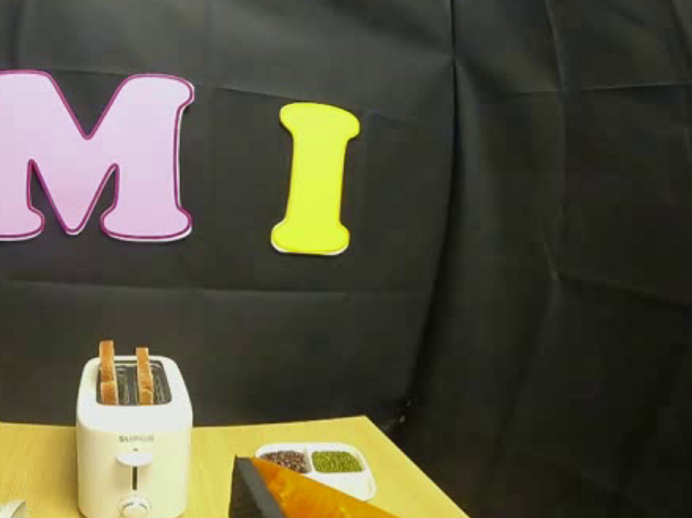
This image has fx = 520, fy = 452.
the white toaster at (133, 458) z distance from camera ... 43.0 cm.
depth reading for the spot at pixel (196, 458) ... 65.5 cm.
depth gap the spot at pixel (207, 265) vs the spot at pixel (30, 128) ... 17.0 cm.
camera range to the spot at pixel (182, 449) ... 46.6 cm.
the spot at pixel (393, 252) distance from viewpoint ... 101.1 cm.
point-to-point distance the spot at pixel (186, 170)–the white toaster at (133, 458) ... 52.6 cm.
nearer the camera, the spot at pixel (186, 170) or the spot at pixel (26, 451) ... The spot at pixel (26, 451).
